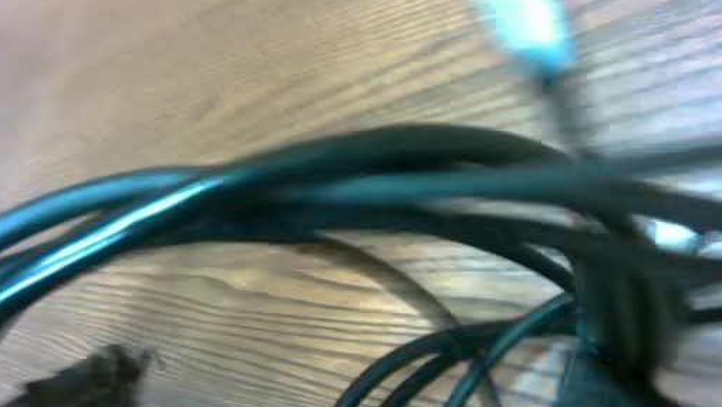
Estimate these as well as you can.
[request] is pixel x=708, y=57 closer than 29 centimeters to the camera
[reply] Yes
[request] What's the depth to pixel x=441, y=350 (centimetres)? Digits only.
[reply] 19.1
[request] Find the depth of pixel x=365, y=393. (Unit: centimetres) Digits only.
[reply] 20.4
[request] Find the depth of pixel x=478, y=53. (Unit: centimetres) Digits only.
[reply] 22.3
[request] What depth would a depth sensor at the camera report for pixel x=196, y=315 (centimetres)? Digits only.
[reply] 27.8
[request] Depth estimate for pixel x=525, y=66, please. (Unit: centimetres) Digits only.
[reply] 20.8
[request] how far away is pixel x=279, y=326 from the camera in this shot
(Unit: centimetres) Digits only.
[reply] 24.1
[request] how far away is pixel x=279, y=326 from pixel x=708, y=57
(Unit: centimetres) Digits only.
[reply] 22.0
